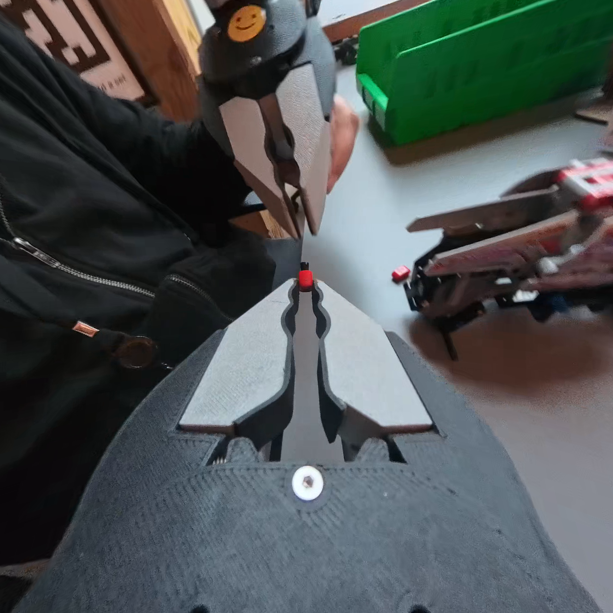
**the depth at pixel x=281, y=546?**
around 42mm

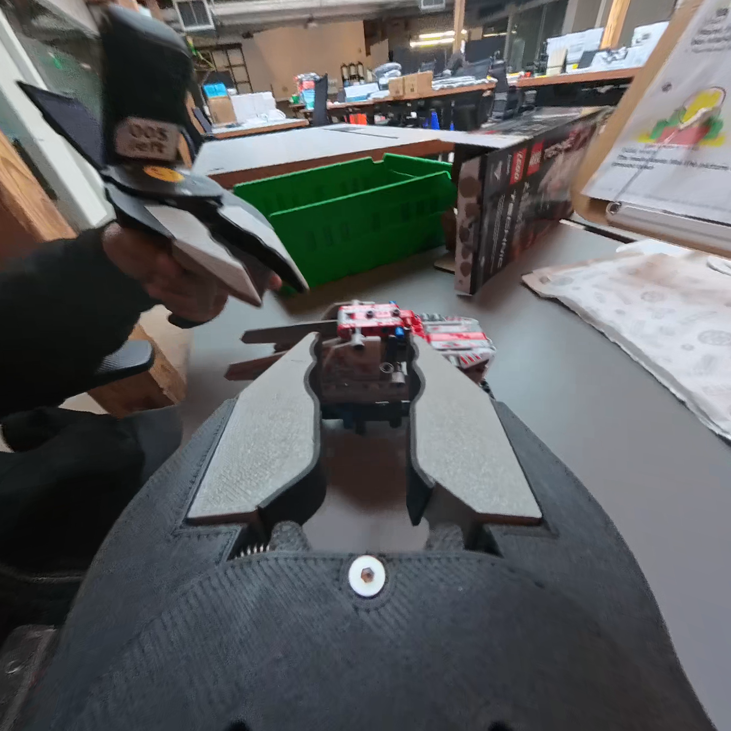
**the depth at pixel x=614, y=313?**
around 289mm

